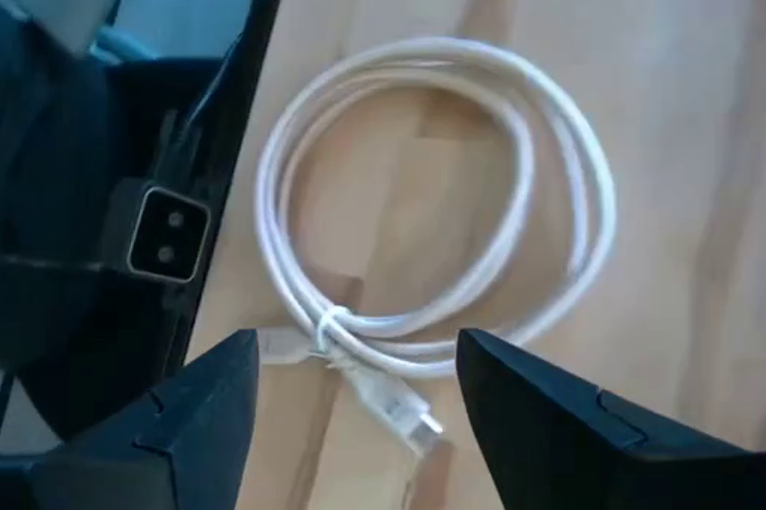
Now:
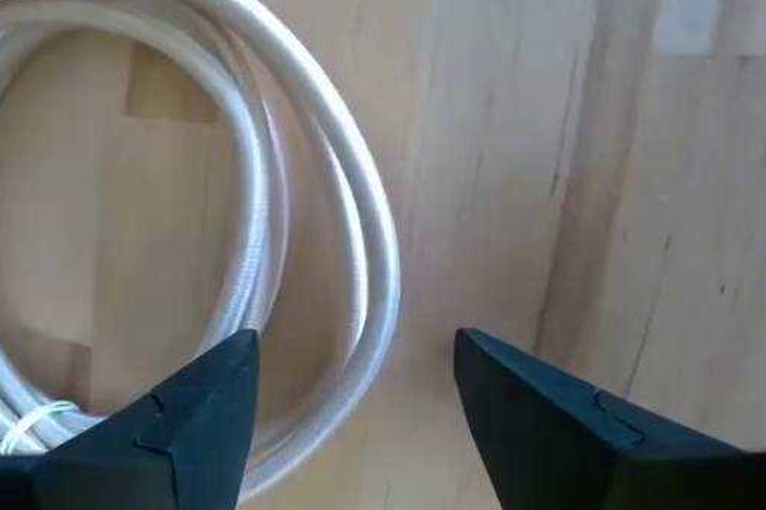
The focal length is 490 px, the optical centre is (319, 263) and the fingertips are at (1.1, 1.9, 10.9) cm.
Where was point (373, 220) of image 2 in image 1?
[602, 215]
